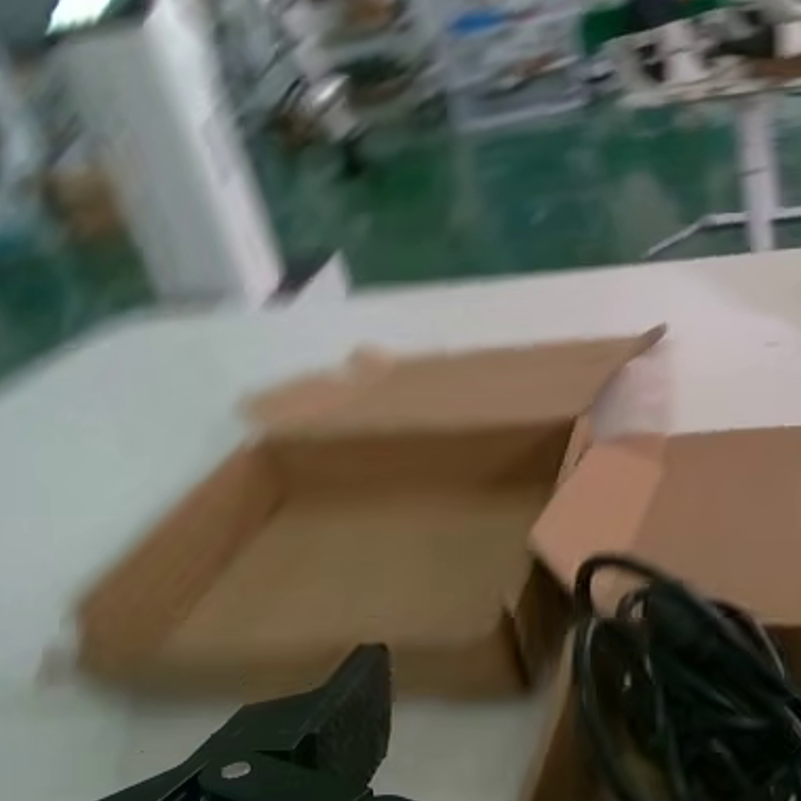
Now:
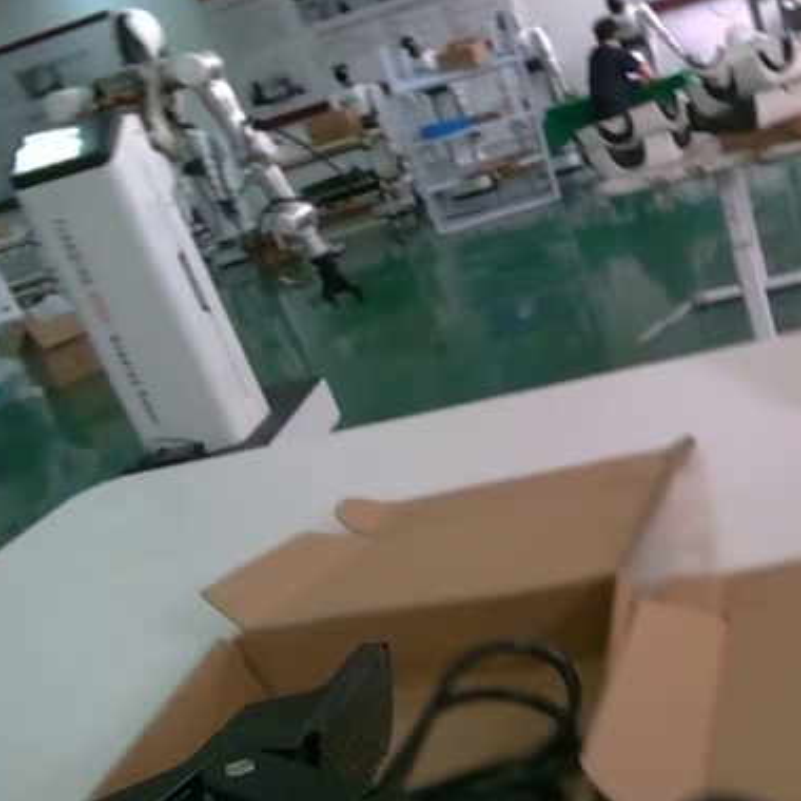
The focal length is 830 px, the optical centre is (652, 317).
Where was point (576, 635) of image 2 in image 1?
[540, 466]
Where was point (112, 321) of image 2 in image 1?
[137, 179]
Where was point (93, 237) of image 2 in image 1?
[127, 91]
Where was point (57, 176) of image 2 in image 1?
[92, 34]
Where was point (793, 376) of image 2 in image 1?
[764, 287]
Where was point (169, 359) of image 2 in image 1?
[192, 219]
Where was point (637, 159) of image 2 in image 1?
[665, 74]
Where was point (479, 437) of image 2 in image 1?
[479, 311]
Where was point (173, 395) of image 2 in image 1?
[194, 254]
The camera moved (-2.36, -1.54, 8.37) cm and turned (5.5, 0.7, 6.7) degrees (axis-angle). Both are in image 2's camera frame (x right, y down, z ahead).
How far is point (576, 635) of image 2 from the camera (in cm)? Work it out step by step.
Same point in image 1: (540, 466)
Lens distortion: small
Corrected for the turn = (540, 466) rotated by (-5.5, -0.7, -6.7) degrees = (550, 563)
Disparity in y = 563 - 635 = -72 px
Pixels from centre = 563 - 317 = 246 px
Depth = (focal length × move down - pixels from centre × move ahead) / disparity = (830 × (-1.54) - 246 × 8.37) / (-72) = (-1278.2 - 2059.02) / (-72) = -3337.22 / (-72) = 46.4 cm
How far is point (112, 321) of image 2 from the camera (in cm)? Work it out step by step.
Same point in image 1: (137, 179)
Lens distortion: small
Corrected for the turn = (137, 179) rotated by (-5.5, -0.7, -6.7) degrees = (119, 320)
Disparity in x = 119 - 112 = 7 px, too small to triangulate
Depth ≈ 232.7 cm
